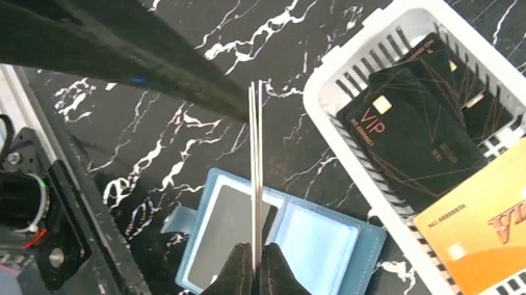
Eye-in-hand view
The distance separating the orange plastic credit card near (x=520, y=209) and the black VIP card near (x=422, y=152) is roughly seven centimetres.
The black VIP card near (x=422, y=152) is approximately six centimetres in width.
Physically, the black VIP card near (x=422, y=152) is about ten centimetres in length.
